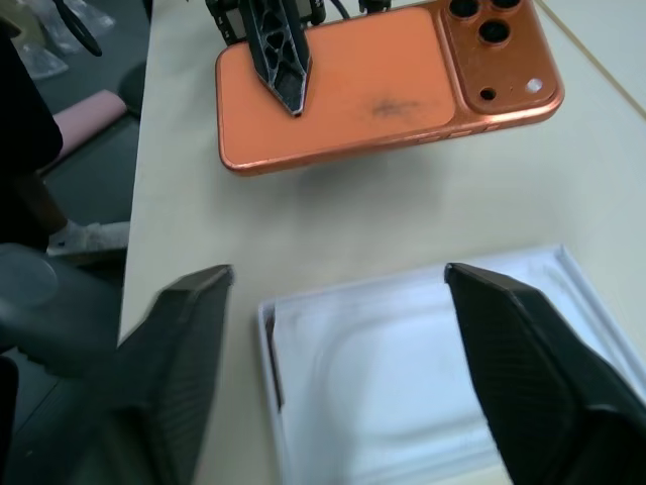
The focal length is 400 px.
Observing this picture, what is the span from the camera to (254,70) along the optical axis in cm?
17.2

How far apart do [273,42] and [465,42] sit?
0.08m

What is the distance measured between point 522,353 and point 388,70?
13.7cm

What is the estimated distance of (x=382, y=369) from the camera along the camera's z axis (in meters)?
0.19

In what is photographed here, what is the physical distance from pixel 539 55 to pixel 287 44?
0.342ft

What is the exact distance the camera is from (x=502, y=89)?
0.525 feet

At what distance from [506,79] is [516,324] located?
0.423 feet

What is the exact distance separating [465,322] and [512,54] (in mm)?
128

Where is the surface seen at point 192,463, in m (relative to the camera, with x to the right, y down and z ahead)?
(-0.022, 0.038, 0.068)

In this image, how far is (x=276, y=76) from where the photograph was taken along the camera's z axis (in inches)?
6.48

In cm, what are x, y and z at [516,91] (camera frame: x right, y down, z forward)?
(8.0, -6.1, 15.9)

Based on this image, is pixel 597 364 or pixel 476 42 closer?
pixel 597 364

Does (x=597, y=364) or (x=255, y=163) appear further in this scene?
(x=255, y=163)

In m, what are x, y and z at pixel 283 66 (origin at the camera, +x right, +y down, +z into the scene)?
(-0.015, -0.073, 0.165)

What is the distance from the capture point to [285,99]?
163 mm

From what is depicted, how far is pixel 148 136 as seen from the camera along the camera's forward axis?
279 mm

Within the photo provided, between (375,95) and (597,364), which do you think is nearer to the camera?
(597,364)

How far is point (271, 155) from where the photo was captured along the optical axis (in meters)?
0.16

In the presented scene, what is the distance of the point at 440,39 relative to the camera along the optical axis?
0.17m

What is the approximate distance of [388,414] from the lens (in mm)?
179

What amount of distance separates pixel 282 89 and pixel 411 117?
0.178ft
